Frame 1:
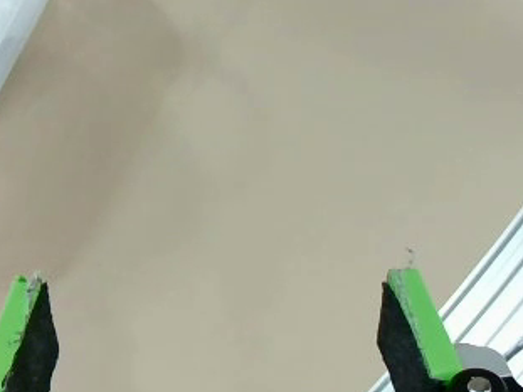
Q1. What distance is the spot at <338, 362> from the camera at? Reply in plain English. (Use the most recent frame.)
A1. Looks like 44.0cm.

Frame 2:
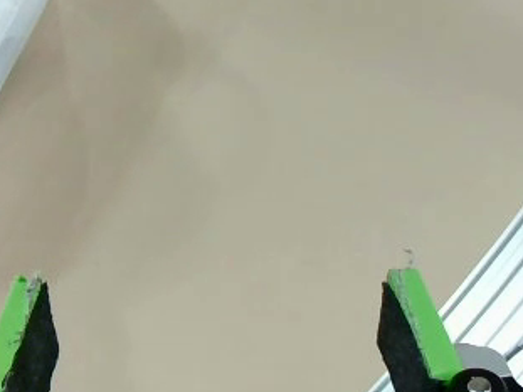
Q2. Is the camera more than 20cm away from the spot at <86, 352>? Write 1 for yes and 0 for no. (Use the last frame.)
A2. 1

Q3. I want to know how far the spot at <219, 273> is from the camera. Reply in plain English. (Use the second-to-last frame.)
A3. Roughly 42.9cm from the viewpoint.

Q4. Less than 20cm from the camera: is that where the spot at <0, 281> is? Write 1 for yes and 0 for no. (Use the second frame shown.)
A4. 0

